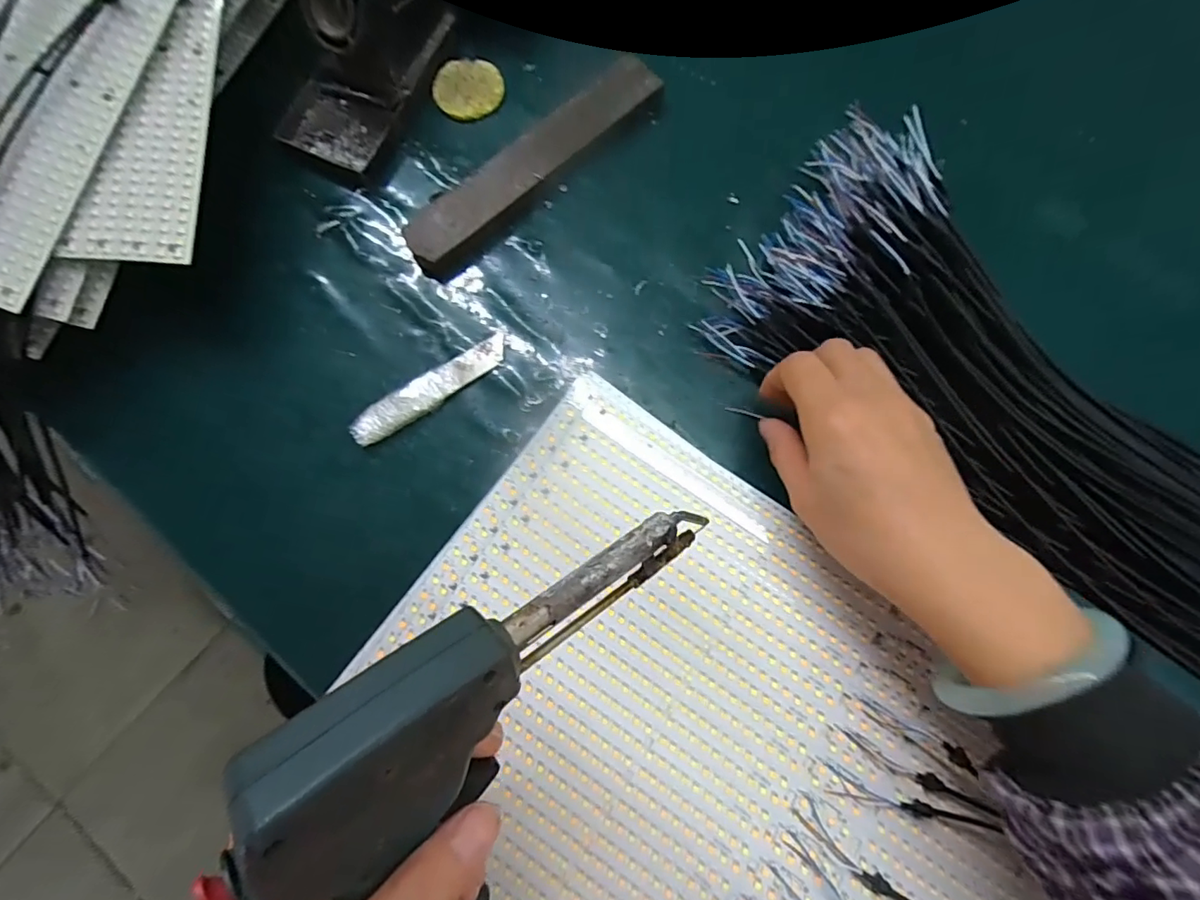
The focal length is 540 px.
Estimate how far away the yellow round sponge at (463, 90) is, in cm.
37.3
